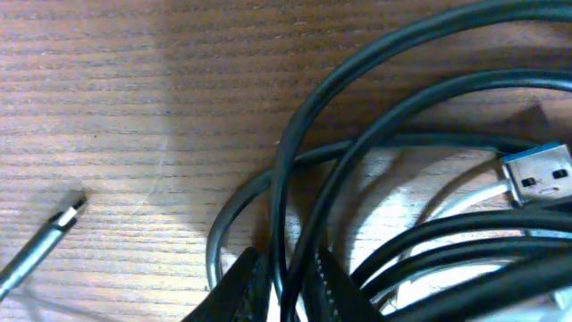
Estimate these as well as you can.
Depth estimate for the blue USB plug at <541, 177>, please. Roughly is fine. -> ~7 centimeters.
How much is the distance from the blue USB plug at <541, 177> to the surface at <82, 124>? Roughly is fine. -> ~12 centimeters.
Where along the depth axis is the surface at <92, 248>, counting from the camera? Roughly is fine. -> ~10 centimeters.
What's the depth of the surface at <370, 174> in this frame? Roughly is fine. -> ~8 centimeters.
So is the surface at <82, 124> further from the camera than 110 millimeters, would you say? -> No.
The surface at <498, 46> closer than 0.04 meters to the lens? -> No.
